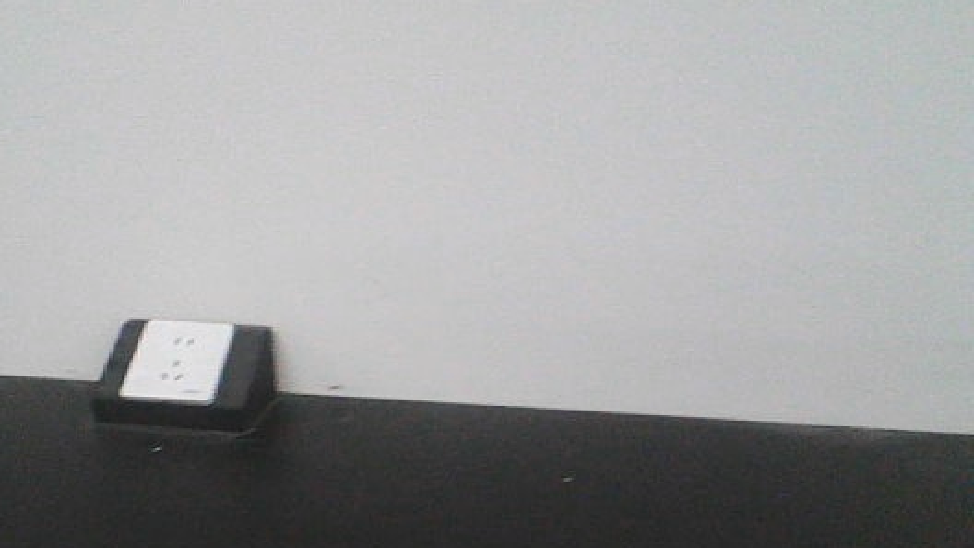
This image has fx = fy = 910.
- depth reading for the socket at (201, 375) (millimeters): 795
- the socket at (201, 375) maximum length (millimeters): 147
